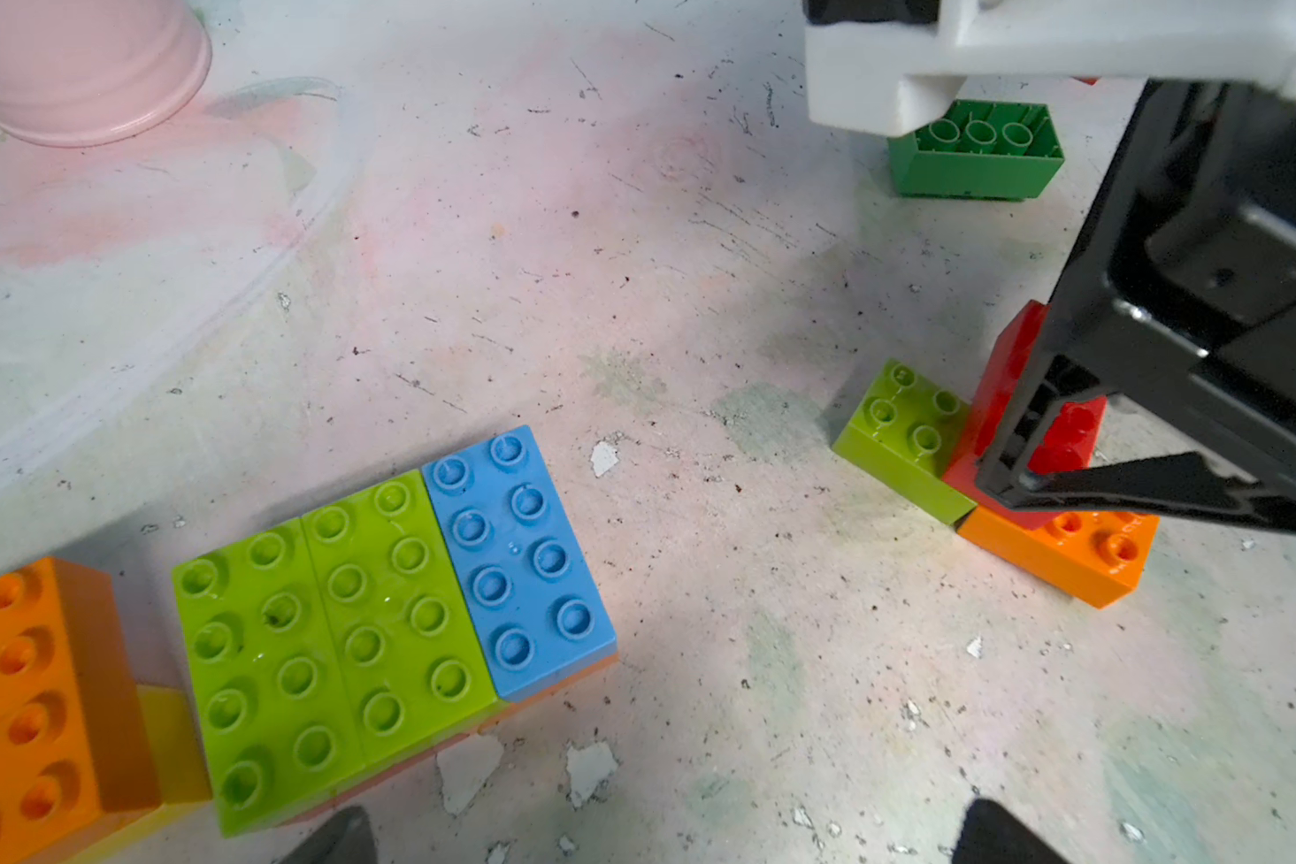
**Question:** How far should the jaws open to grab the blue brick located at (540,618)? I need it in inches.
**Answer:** About 1.2 inches across.

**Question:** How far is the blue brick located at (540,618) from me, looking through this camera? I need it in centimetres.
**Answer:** Roughly 15.0 centimetres.

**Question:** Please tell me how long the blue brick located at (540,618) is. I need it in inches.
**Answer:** Maybe 2.5 inches.

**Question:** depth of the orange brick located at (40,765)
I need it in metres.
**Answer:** Around 0.133 metres.

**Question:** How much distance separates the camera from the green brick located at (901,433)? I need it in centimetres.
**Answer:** Roughly 19.6 centimetres.

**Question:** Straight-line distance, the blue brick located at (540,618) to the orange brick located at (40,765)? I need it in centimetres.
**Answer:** approx 11.4 centimetres

